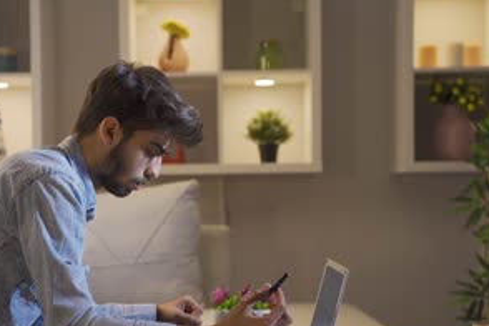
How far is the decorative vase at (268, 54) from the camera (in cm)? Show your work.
Endpoints: (270, 38), (270, 69)
Real size: about 12.0 cm
Size in the image = 69 - 38 = 31 px
Focal length: about 990 px
Depth = focal length * real size / size in the image = 990 * 12.0 / 31 = 383.2 cm
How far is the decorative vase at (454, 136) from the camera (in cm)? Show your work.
Endpoints: (454, 105), (454, 160)
Real size: about 21.6 cm
Size in the image = 160 - 105 = 55 px
Depth = focal length * real size / size in the image = 990 * 21.6 / 55 = 388.8 cm
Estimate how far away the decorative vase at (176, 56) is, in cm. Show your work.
Endpoints: (171, 36), (171, 73)
Real size: about 14.6 cm
Size in the image = 73 - 36 = 37 px
Depth = focal length * real size / size in the image = 990 * 14.6 / 37 = 390.6 cm
